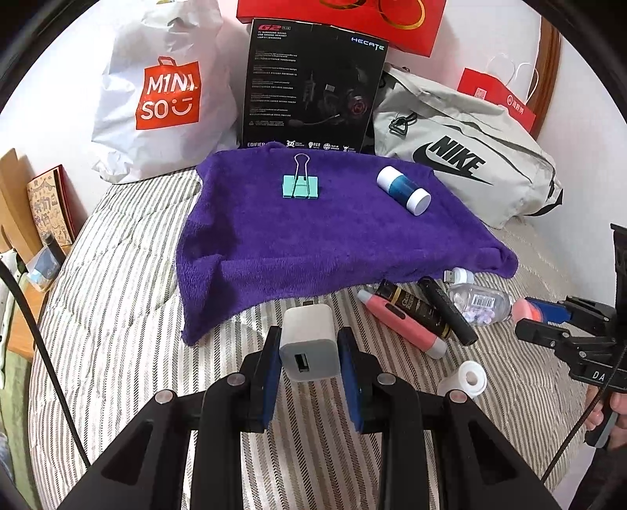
Which of these two is further from the camera: the spot at column 289, row 100, the white charger located at column 308, row 345?
The spot at column 289, row 100 is further away.
I want to know how far the purple towel located at column 313, row 244 is from the camera.
Roughly 0.230m from the viewpoint.
Distance of the spot at column 297, row 429 from the lens?
Roughly 0.128m.
Give the depth of the spot at column 335, row 246 relative to the camera.
0.232m or so.
Find out if the spot at column 340, row 193 is farther than 0.2m from the camera
(Y/N)
Y.
what is the distance from camera to the spot at column 401, row 203 minus the distance to the spot at column 162, row 211
The spot at column 401, row 203 sits 0.057m further back.
How far is the binder clip located at column 300, row 184 from where the picture was taken?
Depth: 0.272m.
